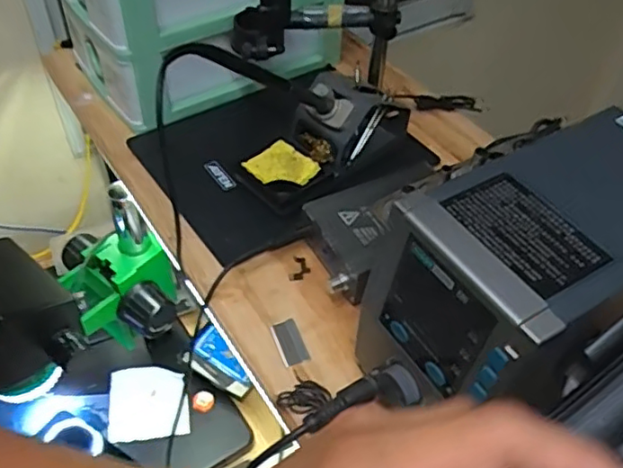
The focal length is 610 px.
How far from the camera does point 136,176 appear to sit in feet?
1.936

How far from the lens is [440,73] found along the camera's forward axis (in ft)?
3.406

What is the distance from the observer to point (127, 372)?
735mm

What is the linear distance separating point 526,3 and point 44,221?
98.7 cm

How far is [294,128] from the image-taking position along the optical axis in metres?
0.574

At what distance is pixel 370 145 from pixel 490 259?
0.282 meters

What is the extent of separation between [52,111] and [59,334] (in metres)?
0.375

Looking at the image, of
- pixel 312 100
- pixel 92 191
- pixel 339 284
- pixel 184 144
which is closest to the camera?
pixel 339 284

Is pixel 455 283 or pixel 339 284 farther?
pixel 339 284

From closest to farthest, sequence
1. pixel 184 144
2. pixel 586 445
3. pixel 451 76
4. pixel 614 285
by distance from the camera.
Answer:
pixel 586 445
pixel 614 285
pixel 184 144
pixel 451 76

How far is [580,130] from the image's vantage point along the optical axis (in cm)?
38.4

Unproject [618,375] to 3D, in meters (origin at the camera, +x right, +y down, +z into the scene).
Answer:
(0.145, 0.067, 0.293)

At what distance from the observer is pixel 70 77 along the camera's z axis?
2.345 feet

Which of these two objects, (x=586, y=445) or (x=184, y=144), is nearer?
(x=586, y=445)

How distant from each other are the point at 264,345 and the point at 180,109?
11.40 inches

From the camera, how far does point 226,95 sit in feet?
2.149

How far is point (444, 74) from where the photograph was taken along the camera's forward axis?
1.044 m

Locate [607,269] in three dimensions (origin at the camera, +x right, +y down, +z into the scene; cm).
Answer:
(14.6, 1.8, 30.6)

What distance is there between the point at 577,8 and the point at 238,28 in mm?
1003

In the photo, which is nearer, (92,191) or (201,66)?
(201,66)

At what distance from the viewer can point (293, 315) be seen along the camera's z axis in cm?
48.0

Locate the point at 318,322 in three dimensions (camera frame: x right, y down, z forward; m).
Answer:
(0.006, 0.069, 0.480)

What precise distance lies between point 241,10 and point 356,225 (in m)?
0.251
